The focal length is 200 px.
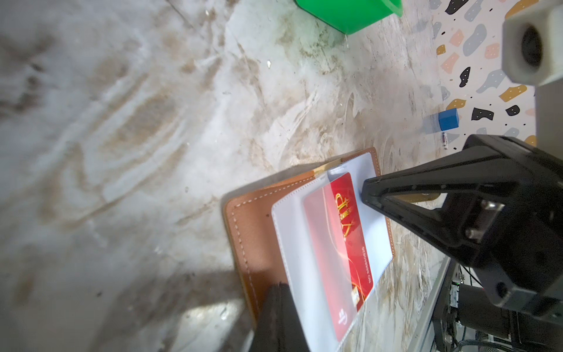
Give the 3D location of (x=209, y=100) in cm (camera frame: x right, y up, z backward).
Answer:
(-3.0, 3.4, -8.7)

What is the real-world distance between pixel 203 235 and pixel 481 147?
0.613 feet

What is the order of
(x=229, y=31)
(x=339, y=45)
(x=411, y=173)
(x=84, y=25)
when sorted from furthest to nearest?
(x=339, y=45), (x=411, y=173), (x=229, y=31), (x=84, y=25)

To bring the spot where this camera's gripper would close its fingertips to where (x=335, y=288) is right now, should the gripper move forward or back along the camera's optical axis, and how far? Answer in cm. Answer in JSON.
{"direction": "forward", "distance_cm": 2.4}

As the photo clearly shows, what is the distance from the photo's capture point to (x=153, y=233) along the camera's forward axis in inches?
2.74

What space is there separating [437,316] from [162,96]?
40.4 cm

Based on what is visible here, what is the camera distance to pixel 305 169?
12.6 centimetres

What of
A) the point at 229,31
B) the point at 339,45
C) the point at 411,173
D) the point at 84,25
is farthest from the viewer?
the point at 339,45

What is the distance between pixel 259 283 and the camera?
0.301 ft

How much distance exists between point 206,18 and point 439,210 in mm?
185

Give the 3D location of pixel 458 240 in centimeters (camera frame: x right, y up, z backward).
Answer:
(11.7, -3.5, -12.8)

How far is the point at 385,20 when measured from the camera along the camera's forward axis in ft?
0.829

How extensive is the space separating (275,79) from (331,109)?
5.7cm

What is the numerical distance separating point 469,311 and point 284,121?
42.7 cm

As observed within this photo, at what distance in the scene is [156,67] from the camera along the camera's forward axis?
0.074 m

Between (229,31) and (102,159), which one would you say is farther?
(229,31)

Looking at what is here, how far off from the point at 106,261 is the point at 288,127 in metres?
0.099

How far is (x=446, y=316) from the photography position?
1.006ft

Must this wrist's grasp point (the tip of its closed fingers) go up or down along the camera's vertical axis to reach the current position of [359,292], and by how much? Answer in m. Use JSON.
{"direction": "down", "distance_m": 0.020}

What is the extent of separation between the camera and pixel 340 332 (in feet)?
0.390

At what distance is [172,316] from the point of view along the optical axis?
71 mm

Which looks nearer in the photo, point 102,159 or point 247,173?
point 102,159

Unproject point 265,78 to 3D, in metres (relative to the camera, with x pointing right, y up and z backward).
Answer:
(-0.007, 0.054, -0.110)

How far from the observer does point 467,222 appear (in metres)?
0.125

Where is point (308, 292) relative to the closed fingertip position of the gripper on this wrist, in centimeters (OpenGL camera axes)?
(1.6, -0.4, -1.0)

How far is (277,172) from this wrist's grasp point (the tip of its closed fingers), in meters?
0.057
